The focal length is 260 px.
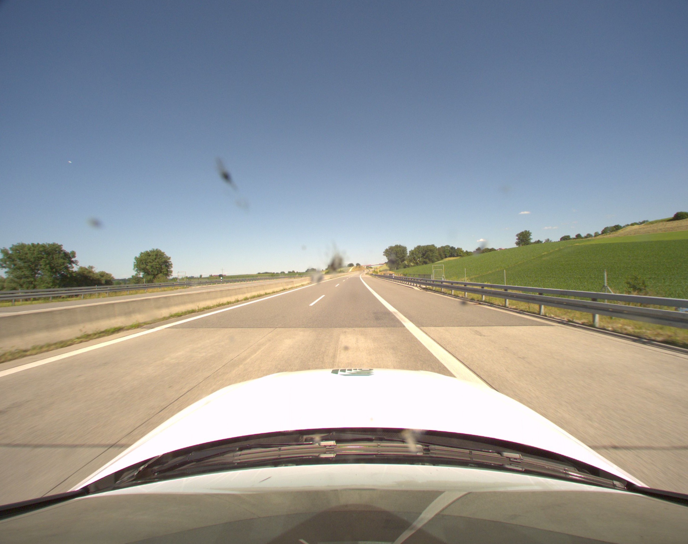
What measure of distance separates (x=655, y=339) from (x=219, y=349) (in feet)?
30.1

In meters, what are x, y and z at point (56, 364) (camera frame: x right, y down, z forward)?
(-5.08, 1.61, 4.48)

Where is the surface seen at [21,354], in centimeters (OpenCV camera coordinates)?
(-641, 161, 503)

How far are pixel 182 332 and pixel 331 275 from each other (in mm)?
67818

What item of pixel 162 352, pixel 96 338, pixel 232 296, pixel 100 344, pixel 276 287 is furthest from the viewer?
pixel 276 287

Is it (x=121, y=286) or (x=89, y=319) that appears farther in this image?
(x=121, y=286)

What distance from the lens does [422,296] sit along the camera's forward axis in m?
15.9

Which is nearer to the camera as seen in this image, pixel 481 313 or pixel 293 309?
pixel 481 313

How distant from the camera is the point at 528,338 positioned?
576 cm

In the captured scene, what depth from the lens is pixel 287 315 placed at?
9.39 meters

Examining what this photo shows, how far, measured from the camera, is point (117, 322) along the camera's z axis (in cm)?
736

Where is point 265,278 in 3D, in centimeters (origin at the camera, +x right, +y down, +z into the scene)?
(-1946, 187, 5971)

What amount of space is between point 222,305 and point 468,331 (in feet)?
36.7

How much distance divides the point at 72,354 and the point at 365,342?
5.81 meters

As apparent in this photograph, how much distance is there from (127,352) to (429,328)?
6.83 metres

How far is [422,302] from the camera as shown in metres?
12.9

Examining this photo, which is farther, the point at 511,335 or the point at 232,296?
the point at 232,296

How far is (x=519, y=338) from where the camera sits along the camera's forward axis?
19.1ft

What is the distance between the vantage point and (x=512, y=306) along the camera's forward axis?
36.0 feet

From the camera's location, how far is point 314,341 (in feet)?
19.3

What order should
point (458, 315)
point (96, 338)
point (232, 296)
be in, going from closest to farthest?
point (96, 338)
point (458, 315)
point (232, 296)

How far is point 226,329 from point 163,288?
30552 mm

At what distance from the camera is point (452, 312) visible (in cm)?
968
